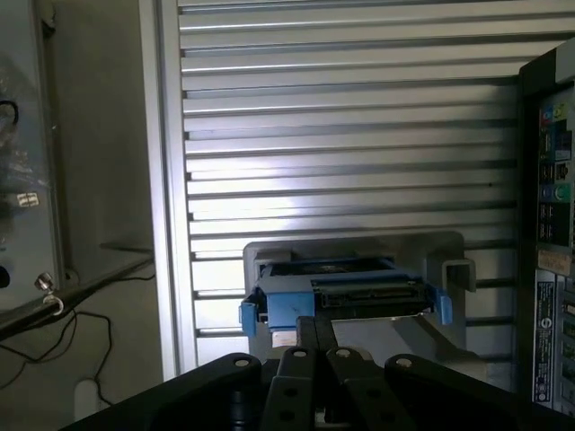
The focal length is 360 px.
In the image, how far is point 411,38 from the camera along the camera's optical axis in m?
0.337

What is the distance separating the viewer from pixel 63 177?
117.8cm

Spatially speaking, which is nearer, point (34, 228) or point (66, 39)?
point (34, 228)

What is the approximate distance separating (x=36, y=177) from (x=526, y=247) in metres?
1.211

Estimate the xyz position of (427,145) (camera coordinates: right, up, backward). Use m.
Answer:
(0.137, 0.073, -0.344)

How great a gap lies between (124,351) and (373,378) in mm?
1327

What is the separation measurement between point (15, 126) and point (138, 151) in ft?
1.118

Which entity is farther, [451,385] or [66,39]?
[66,39]

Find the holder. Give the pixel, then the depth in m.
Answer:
[444,261], 0.312 m

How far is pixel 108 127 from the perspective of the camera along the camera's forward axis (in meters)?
1.164

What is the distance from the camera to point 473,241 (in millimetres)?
351

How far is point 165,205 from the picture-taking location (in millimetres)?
354

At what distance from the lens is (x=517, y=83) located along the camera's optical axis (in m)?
0.337

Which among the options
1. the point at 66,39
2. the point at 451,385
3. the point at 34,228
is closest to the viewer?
the point at 451,385

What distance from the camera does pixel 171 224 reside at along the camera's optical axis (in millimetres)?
361

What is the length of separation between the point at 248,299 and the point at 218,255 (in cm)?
15.6

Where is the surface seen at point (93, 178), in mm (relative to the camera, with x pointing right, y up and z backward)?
(-646, 139, -1176)

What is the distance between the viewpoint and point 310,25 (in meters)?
0.340
